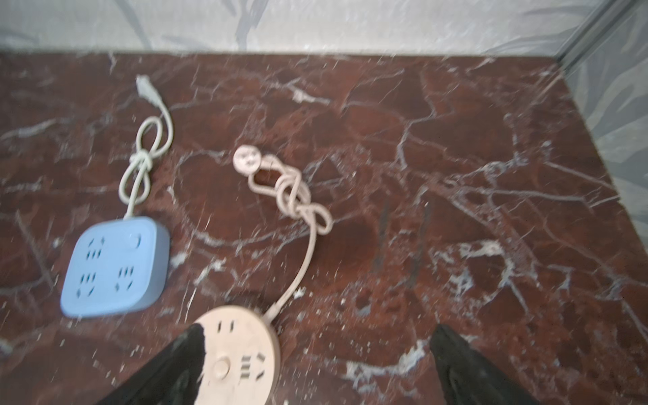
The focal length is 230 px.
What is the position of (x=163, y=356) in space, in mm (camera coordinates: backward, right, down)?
(-75, -50, 47)

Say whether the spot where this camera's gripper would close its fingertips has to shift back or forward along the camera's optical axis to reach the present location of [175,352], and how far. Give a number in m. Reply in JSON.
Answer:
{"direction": "back", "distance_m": 0.018}

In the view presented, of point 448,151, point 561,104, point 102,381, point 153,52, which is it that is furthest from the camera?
point 153,52

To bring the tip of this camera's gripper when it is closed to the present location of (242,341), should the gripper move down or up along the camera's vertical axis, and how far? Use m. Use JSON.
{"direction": "down", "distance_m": 0.074}

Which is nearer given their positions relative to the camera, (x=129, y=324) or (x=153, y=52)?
(x=129, y=324)

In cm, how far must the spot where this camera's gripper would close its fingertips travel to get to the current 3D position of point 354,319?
17.8

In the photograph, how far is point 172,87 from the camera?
40.7cm

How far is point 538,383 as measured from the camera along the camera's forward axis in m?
0.22

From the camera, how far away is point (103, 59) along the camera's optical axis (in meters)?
0.45

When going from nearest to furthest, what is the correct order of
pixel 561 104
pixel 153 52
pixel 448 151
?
pixel 448 151, pixel 561 104, pixel 153 52

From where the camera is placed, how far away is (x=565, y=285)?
257mm

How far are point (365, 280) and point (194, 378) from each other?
0.21 meters

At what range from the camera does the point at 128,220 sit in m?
0.28

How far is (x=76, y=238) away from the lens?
0.30 metres

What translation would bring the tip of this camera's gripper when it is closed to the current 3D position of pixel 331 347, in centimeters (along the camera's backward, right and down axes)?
(-14.8, 1.8, 9.2)

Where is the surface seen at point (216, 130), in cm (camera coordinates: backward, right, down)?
(-36.5, -15.9, -11.1)

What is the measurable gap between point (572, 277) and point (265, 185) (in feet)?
1.26

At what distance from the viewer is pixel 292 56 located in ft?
1.39

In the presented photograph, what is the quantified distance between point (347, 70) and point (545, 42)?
356 mm

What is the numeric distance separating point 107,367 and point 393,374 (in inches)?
11.96

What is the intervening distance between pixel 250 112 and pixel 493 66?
42.4cm

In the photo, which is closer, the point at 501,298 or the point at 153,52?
the point at 501,298

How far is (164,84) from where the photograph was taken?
0.41 meters

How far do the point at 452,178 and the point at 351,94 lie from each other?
0.20 m

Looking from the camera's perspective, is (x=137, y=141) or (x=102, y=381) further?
(x=137, y=141)

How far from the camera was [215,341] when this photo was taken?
0.22 m

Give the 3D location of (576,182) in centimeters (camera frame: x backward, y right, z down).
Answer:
(-30.4, 34.9, -2.8)
